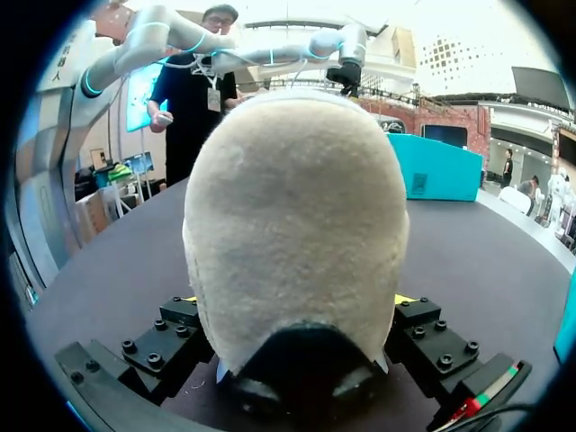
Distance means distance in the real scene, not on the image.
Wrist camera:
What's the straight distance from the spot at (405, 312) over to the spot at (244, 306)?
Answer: Estimated: 6.5 centimeters.
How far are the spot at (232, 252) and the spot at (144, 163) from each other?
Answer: I'd say 306.9 centimeters.
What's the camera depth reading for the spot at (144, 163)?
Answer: 194.8 centimeters, roughly.
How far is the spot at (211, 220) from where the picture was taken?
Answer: 4.8 centimeters or so.
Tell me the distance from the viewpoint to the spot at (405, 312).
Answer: About 6.5 centimeters.
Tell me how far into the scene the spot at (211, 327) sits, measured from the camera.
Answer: Around 5.2 centimeters.
